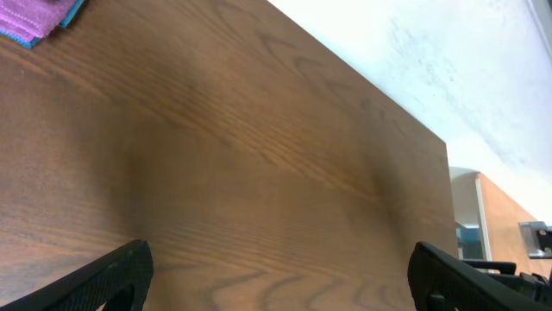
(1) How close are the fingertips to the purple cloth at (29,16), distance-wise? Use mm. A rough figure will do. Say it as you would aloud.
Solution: three hundred sixty-two millimetres
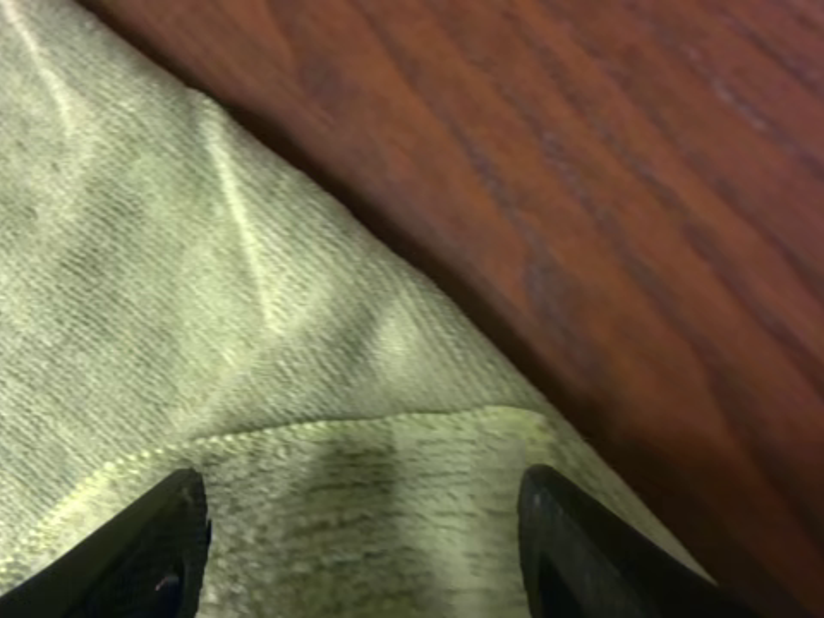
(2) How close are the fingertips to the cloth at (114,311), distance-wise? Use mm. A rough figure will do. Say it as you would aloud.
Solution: eighty-five millimetres
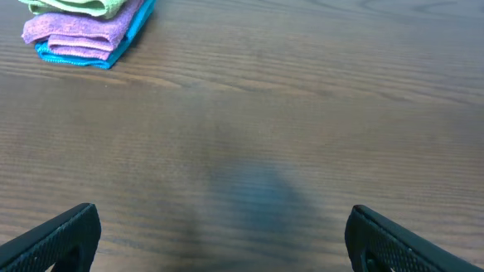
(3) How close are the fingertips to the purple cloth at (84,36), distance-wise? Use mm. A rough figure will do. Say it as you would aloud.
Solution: two hundred eighty-seven millimetres
